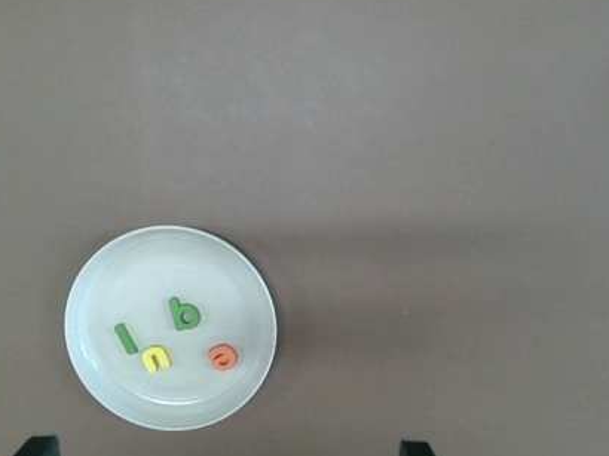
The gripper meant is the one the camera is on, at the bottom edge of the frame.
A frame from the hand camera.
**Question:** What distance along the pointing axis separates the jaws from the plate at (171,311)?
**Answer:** 38.3 centimetres.

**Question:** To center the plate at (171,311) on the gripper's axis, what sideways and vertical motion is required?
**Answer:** 8.2 centimetres left, 5.0 centimetres down.

